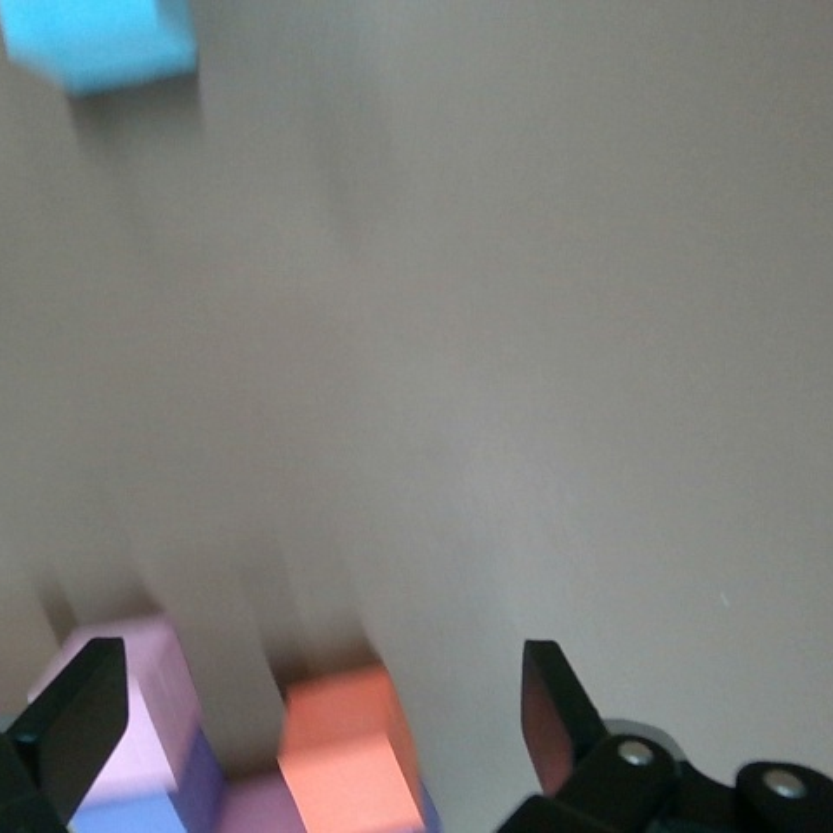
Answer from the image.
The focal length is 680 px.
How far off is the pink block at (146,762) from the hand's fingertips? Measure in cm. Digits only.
24.4
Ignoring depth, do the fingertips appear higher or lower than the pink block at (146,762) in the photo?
higher
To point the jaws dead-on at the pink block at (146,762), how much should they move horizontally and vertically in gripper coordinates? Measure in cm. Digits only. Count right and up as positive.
[-10.6, -13.2]
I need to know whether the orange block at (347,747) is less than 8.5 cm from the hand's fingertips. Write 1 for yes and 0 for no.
0
